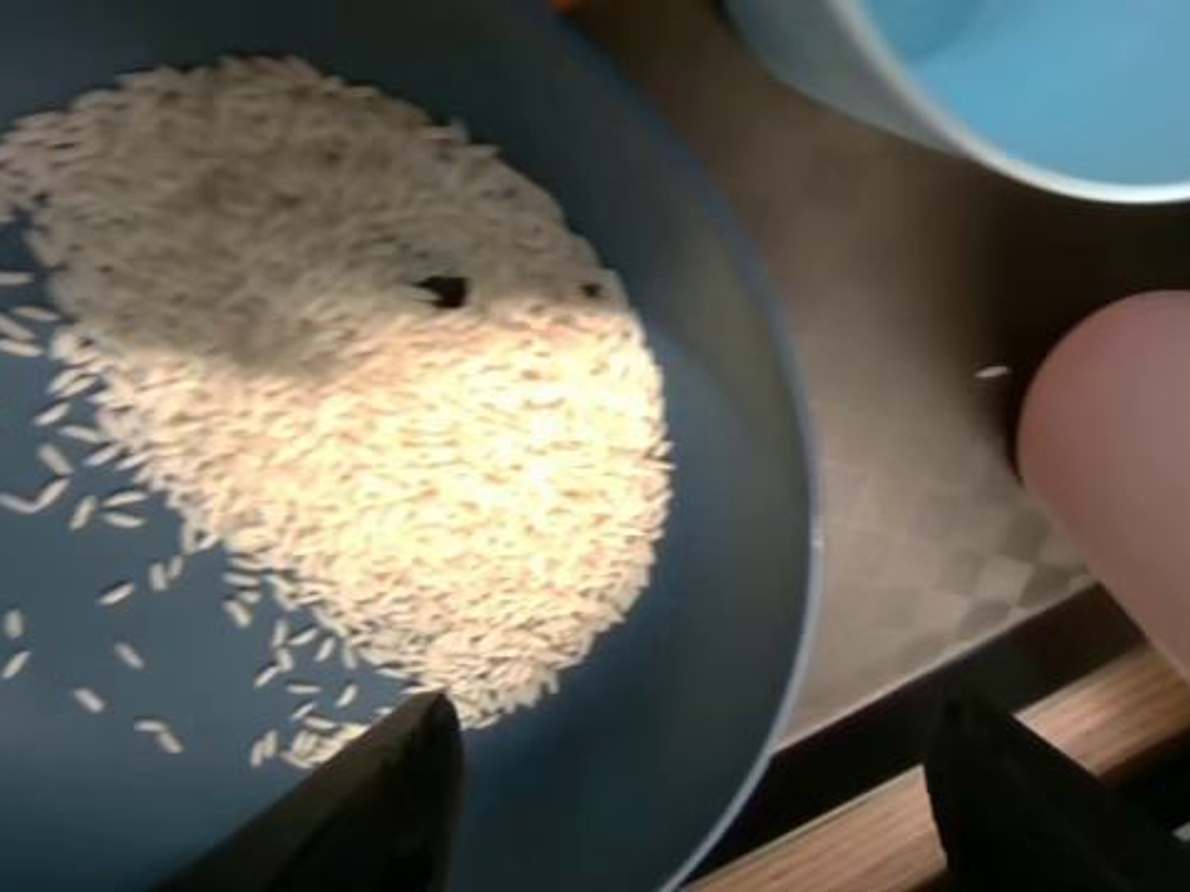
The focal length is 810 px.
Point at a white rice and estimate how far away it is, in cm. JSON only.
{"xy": [387, 434], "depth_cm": 15.2}
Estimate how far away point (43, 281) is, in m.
0.136
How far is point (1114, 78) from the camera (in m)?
0.104
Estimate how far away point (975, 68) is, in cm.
13.4
